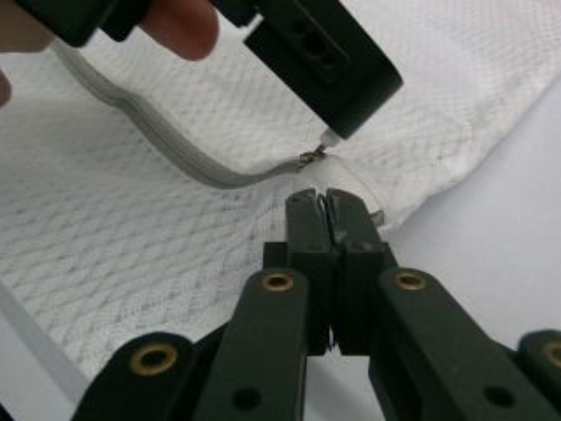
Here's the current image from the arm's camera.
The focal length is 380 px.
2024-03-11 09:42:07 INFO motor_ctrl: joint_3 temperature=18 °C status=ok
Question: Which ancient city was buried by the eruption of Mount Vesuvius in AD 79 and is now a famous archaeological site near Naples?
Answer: The city was Pompeii.

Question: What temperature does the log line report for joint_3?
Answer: 18 °C

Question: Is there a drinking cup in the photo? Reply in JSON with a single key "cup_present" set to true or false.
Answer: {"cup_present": false}

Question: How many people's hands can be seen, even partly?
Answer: Part of one hand can be seen.

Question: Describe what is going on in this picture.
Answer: A white mesh item with a grey zipper lies on a pale surface. A dark gripper with its jaws together points at the end of the zipper, while another black device reaches in from the top near the metal slider. Part of a person's hand is visible in the upper left.

Question: For pixel [425, 142] and pixel [181, 264], whose distance to the camera is larger?
Answer: Pixel [425, 142], I'd say.

Question: How far from pixel [181, 264] is the zipper near [165, 144]?
Answer: Approximately 7.7 cm.

Question: Find the depth of the zipper near [165, 144].
Answer: 19.4 cm, roughly.

